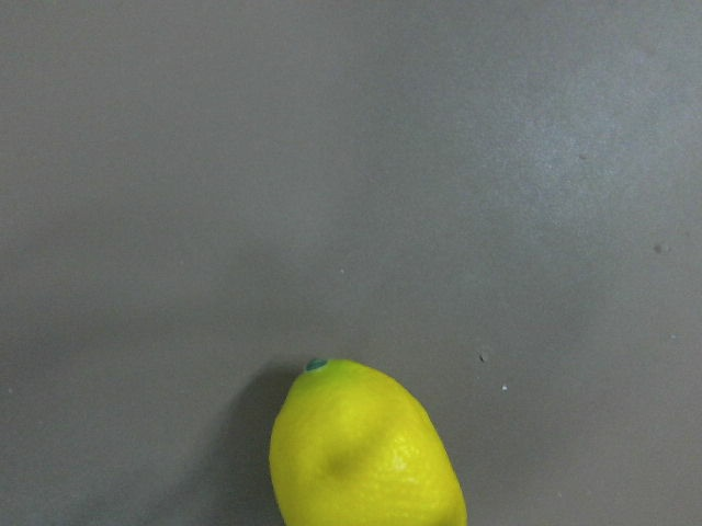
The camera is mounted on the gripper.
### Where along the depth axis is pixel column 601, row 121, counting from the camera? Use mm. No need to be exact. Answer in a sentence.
The distance from the camera to pixel column 601, row 121 is 226 millimeters.

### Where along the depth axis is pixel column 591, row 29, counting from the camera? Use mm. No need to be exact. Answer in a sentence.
The distance from the camera to pixel column 591, row 29 is 225 millimeters.

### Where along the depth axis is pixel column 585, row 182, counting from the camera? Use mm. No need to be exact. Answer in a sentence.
The distance from the camera to pixel column 585, row 182 is 226 millimeters.

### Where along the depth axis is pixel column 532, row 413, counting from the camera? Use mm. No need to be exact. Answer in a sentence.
The distance from the camera to pixel column 532, row 413 is 225 millimeters.

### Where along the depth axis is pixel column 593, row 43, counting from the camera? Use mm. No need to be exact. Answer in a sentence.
The distance from the camera to pixel column 593, row 43 is 225 millimeters.

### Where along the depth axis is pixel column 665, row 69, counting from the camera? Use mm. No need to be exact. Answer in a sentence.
The distance from the camera to pixel column 665, row 69 is 230 millimeters.

